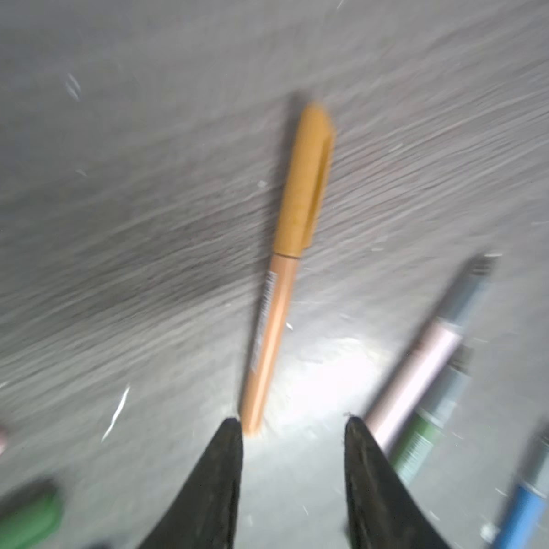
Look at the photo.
In a Cartesian frame with y pointing up over the image, would subtracting the y of the orange pen at pixel 313,143 from the y of the green pen at pixel 423,429 give a negative or positive number? negative
Suppose the orange pen at pixel 313,143 is to be moved into the green pen at pixel 423,429's column of the photo. Is the needed shift toward the right? yes
Would 'it's to the right of the orange pen at pixel 313,143' be a correct hint for locating the green pen at pixel 423,429 in this photo? yes
